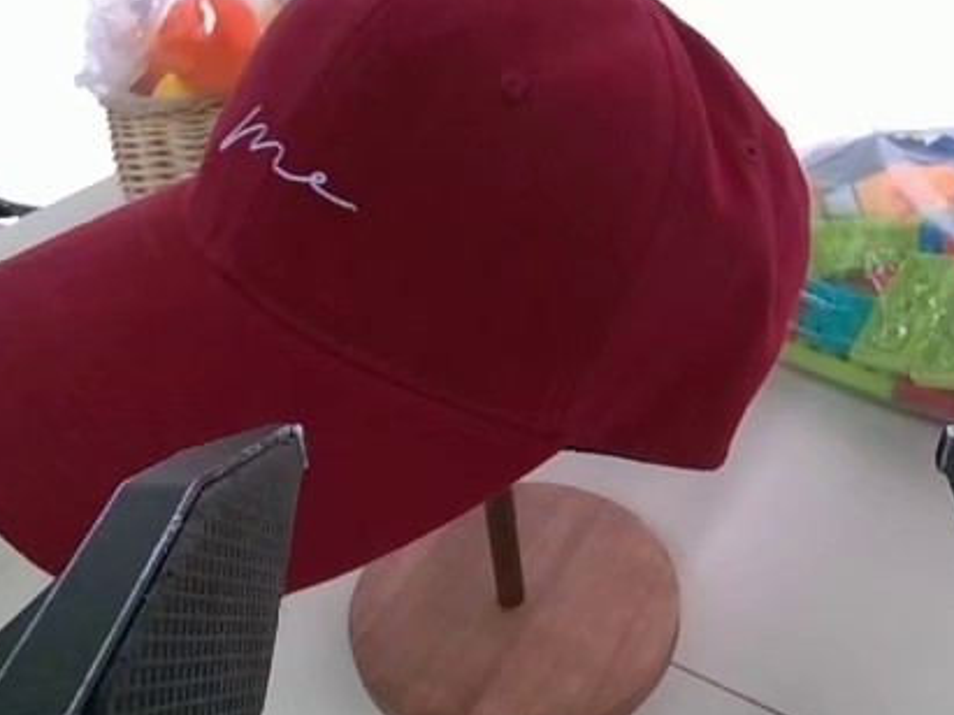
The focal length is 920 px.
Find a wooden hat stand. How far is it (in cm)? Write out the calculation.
Location: (514, 634)
Opposite edges: (382, 707), (664, 551)
Apparent span = sqrt((664 - 382)**2 + (707 - 551)**2) = 322 px
Actual span ~ 14.2 cm
Depth = focal length * actual span / apparent span = 920 * 14.2 / 322 = 40.6 cm
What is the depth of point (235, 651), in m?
0.081
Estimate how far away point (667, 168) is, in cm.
21.9
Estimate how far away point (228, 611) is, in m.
0.079
